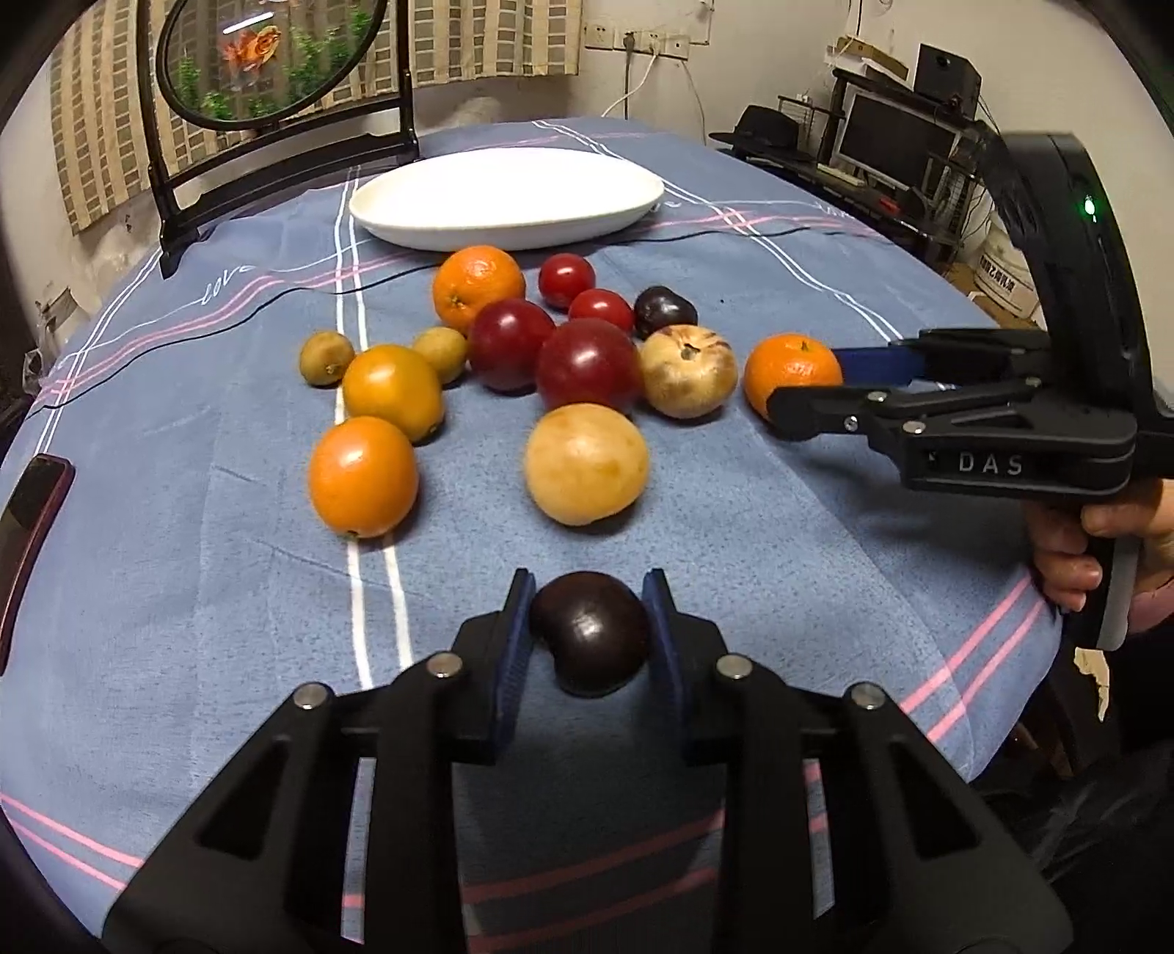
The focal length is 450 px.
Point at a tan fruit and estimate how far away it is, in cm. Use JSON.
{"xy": [585, 465], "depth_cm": 12.7}
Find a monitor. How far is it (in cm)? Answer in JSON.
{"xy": [890, 140], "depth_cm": 90.1}
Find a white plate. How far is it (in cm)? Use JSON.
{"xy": [515, 200], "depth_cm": 33.8}
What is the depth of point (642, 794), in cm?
8.3
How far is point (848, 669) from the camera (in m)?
0.106
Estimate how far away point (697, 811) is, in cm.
8.0
